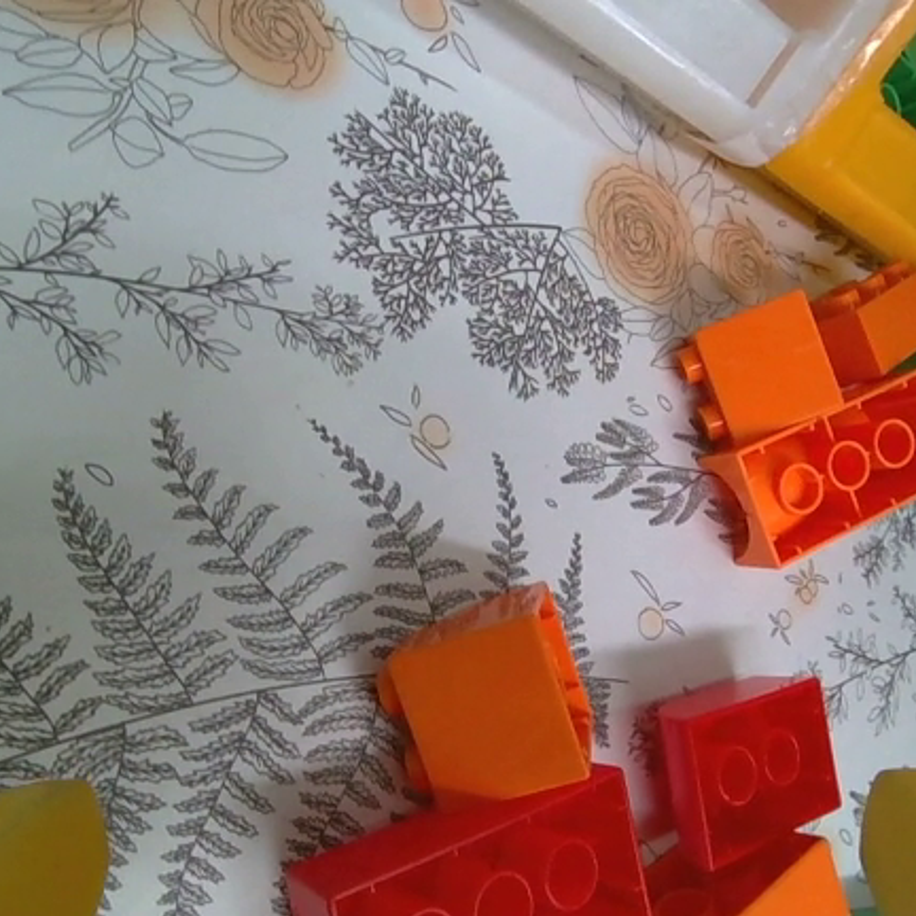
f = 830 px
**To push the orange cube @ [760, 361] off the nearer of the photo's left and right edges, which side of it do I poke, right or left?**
Left

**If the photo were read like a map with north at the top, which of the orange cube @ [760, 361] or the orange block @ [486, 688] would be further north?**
The orange cube

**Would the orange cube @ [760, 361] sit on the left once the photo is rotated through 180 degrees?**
Yes

